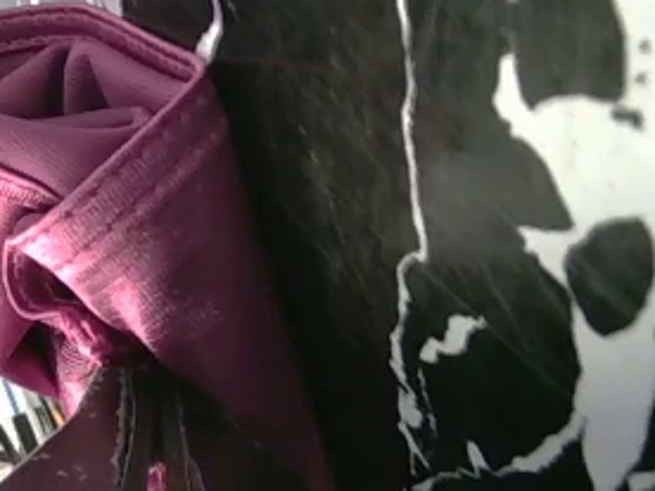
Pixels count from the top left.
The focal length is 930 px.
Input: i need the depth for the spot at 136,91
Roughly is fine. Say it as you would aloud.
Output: one hundred twenty-four millimetres
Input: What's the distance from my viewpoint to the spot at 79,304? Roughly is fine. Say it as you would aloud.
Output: one hundred eighteen millimetres
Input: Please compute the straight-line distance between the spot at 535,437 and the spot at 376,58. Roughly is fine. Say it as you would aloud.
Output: thirty-four millimetres
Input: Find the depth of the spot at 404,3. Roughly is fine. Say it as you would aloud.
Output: seventy-four millimetres
